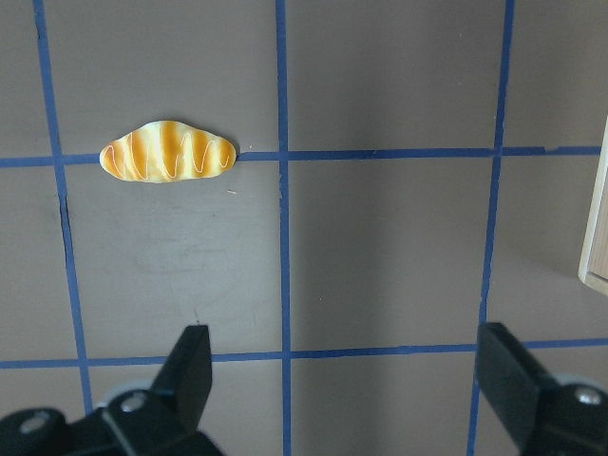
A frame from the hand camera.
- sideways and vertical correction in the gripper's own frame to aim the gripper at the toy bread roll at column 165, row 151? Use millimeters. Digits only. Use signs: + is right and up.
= -163, 53
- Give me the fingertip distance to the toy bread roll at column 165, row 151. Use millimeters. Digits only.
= 341
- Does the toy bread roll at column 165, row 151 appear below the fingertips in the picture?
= no
